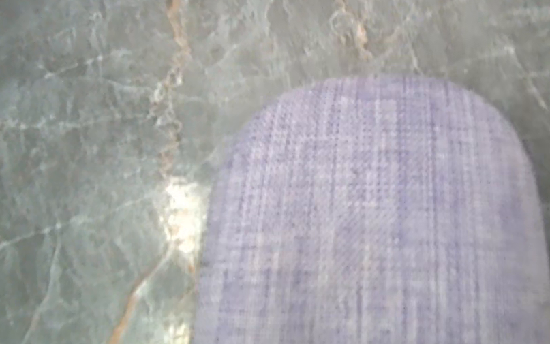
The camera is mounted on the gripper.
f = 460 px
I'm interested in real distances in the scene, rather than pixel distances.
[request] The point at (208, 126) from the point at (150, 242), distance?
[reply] 0.030 meters.
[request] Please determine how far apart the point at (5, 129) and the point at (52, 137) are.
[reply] 0.013 meters.
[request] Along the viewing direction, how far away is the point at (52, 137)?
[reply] 0.132 meters.
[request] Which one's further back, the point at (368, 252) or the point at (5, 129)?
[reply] The point at (5, 129).
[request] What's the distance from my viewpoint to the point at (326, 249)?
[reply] 0.070 meters.
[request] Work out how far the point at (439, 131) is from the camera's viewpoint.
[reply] 0.074 meters.
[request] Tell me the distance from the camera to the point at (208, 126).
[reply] 0.122 meters.
